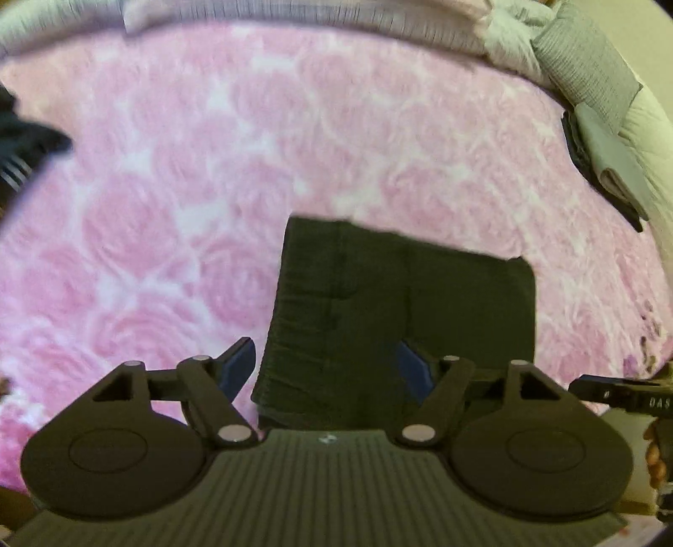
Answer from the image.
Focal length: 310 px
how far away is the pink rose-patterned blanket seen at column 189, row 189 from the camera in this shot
About 30.3 cm

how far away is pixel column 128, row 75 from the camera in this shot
About 34.9 cm

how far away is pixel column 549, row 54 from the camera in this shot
About 51.4 cm

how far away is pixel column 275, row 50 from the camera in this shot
About 42.0 cm

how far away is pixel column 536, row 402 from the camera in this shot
About 6.0 cm

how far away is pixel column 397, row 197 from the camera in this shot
About 35.1 cm

